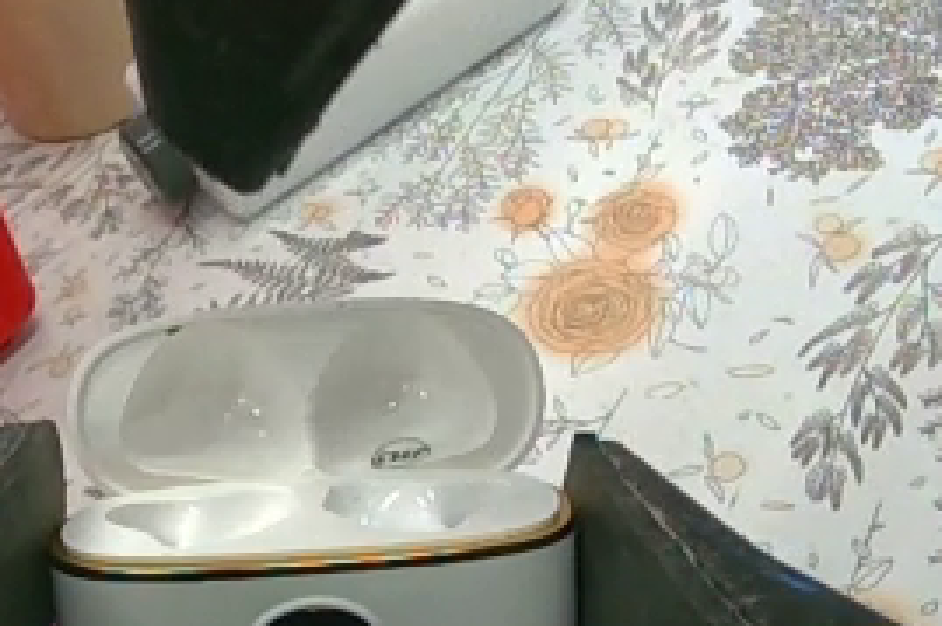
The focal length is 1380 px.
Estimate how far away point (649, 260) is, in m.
0.440
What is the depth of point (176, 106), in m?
0.124
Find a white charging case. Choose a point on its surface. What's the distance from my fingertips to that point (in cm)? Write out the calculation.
Where the fingertips would meet: at (317, 465), depth: about 14.9 cm
White charging case: at (313, 603), depth: about 12.9 cm
Forward = object depth - fingertip depth = 12.9 - 14.9 = -2.0 cm
Right of the fingertips: about 0.0 cm
Down from the fingertips: about 1.1 cm
Total distance = sqrt(forward^2 + right^2 + down^2) = sqrt((-2.0)^2 + 0.0^2 + 1.1^2) = 2.3 cm
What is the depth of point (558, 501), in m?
0.137
